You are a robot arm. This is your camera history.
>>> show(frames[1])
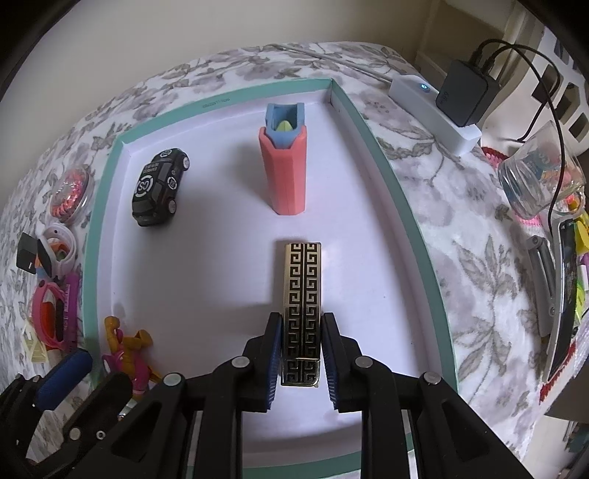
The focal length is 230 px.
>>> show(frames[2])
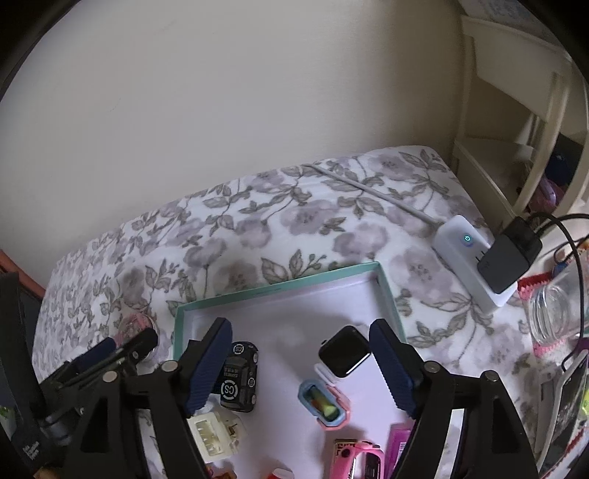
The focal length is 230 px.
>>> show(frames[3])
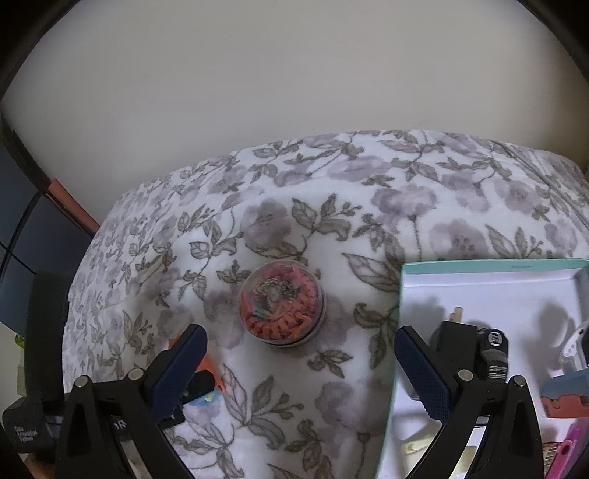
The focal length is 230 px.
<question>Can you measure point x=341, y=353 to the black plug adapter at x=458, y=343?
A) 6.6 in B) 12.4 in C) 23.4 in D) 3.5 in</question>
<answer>D) 3.5 in</answer>
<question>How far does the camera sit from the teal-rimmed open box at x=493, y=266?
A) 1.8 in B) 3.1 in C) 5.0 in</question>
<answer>C) 5.0 in</answer>
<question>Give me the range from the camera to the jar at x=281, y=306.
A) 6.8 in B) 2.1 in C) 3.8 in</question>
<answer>A) 6.8 in</answer>
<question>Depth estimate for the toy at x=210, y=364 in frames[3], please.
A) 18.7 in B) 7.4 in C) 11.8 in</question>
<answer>B) 7.4 in</answer>
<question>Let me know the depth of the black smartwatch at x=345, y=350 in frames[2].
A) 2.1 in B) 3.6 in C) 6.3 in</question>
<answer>C) 6.3 in</answer>
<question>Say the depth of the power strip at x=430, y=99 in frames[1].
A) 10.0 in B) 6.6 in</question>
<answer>B) 6.6 in</answer>
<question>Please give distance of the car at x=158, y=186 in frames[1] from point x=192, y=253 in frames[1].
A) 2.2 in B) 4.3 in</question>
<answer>A) 2.2 in</answer>
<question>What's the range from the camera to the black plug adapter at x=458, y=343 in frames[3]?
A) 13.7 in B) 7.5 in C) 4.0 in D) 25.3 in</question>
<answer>C) 4.0 in</answer>
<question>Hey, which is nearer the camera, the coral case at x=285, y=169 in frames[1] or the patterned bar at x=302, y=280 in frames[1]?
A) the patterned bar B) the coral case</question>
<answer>B) the coral case</answer>
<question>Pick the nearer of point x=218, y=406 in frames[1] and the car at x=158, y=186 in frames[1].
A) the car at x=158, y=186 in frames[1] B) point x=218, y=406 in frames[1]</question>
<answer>B) point x=218, y=406 in frames[1]</answer>
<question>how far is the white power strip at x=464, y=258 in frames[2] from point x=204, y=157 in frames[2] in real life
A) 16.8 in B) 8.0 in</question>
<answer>A) 16.8 in</answer>
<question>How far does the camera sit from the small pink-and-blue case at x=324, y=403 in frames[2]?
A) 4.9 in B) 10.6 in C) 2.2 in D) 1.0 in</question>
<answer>A) 4.9 in</answer>
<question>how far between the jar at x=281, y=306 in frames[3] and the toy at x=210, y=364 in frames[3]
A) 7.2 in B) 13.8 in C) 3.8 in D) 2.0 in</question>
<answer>C) 3.8 in</answer>
